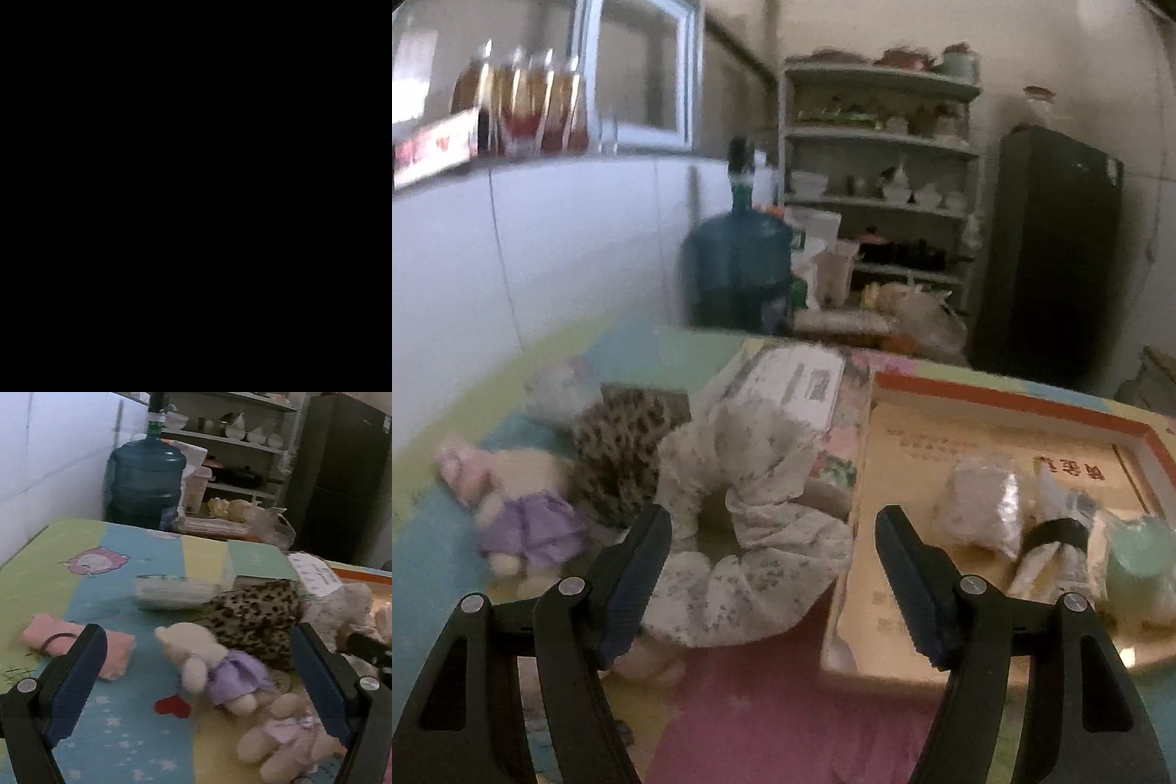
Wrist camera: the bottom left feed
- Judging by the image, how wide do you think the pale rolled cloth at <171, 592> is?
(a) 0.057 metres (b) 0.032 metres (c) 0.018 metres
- (b)
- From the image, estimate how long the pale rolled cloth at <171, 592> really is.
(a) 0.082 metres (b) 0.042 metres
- (a)
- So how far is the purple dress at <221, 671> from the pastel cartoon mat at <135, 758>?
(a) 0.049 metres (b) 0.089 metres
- (b)
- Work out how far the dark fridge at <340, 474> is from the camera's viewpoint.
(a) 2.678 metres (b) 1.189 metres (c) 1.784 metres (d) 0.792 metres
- (c)
